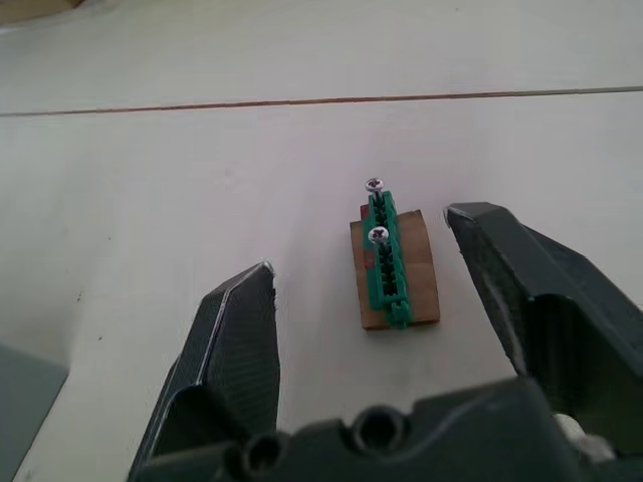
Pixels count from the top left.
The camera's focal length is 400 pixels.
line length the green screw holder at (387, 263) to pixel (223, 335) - 5.5 centimeters
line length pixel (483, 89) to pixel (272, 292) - 12.9 centimeters
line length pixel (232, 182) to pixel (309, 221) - 4.6 centimeters
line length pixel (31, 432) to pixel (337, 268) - 11.8 centimeters
